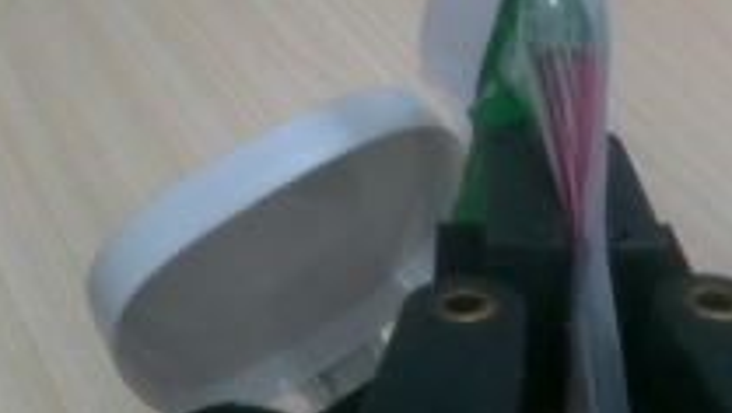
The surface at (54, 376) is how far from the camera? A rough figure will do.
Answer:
30 centimetres
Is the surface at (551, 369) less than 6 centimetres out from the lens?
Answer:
nope
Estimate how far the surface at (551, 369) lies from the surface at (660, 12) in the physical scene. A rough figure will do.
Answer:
33 centimetres
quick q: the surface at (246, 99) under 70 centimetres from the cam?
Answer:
yep
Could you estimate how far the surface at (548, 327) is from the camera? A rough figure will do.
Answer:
8 centimetres
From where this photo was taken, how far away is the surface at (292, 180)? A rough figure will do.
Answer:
12 centimetres
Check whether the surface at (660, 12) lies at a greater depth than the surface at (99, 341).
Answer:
yep
